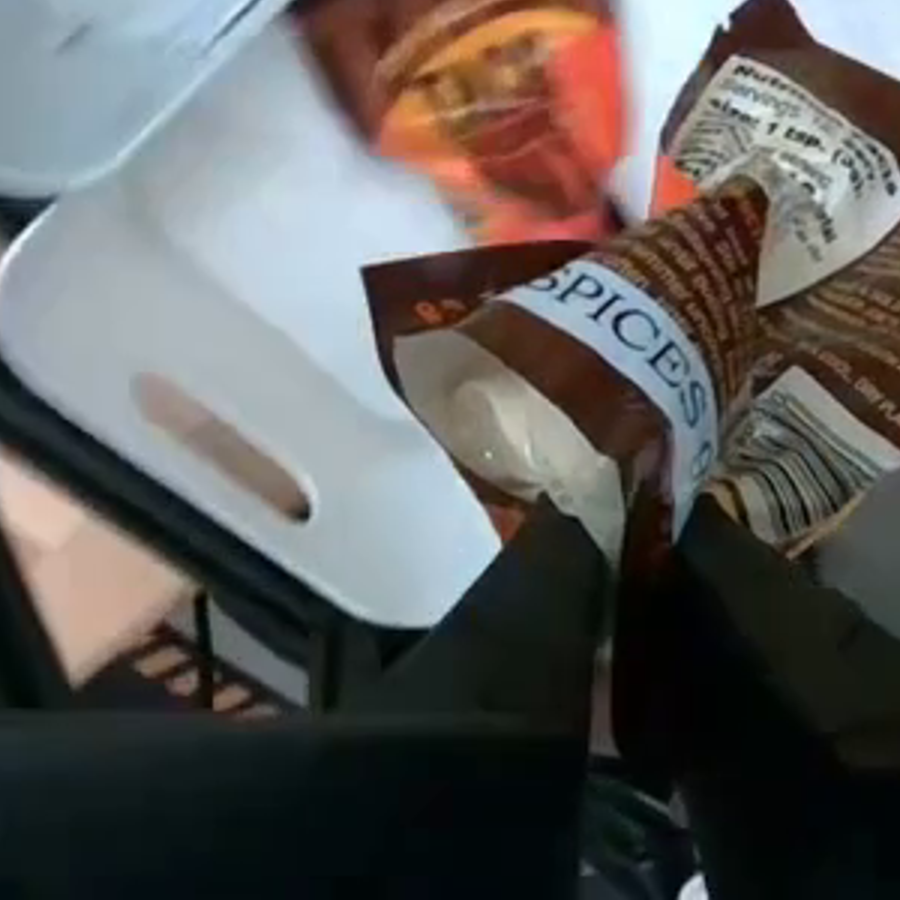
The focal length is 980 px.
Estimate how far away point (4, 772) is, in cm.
3.5
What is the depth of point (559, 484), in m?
0.092
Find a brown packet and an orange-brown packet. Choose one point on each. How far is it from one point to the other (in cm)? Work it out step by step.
Brown packet: at (772, 346), depth ≈ 12.5 cm
Orange-brown packet: at (457, 25), depth ≈ 24.0 cm
Gap in the image plane ≈ 9.5 cm
Depth gap = 24.0 - 12.5 = 11.5 cm
Total distance = √(gap in the image plane² + depth gap²) = √(9.5² + 11.5²) = 14.9 cm
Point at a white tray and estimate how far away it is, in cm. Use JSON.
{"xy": [178, 280], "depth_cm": 26.7}
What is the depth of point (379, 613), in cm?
26.5
